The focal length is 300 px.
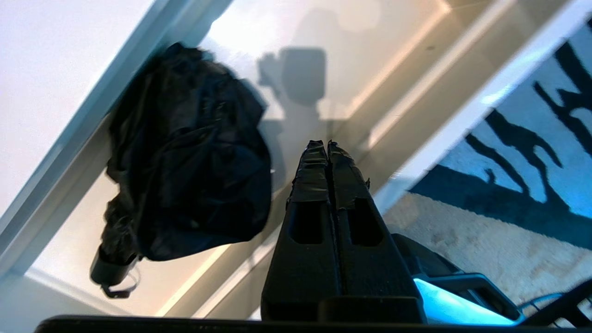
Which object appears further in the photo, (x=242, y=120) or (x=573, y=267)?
(x=573, y=267)

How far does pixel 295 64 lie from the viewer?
299mm

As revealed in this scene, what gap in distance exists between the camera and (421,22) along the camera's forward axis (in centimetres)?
30.0

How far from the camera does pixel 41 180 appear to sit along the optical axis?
0.670 ft

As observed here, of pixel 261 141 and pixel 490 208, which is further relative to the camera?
pixel 490 208

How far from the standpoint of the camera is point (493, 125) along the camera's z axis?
0.66 m

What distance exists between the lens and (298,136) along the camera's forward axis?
0.33 metres

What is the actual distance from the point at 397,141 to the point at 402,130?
0.01 m

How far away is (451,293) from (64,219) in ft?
1.91

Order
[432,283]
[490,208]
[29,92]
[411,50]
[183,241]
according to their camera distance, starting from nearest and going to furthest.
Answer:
[29,92]
[183,241]
[411,50]
[432,283]
[490,208]

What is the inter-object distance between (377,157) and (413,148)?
39 mm

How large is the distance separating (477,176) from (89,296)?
0.78m

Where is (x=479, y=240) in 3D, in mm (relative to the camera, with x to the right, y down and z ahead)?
(480, 193, 774)

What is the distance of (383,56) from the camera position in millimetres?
308

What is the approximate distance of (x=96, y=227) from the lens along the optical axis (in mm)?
337

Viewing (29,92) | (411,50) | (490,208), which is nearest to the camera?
(29,92)

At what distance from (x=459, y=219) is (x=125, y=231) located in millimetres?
737

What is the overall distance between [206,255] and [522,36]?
1.234ft

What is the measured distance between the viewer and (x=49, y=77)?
173mm

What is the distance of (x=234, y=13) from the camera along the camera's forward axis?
0.911 feet

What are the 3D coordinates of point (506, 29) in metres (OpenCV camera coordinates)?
(0.161, -0.106, 0.225)

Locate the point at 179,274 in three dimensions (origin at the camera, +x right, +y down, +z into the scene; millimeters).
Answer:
(-149, 136, 376)

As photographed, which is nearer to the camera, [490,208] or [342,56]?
[342,56]
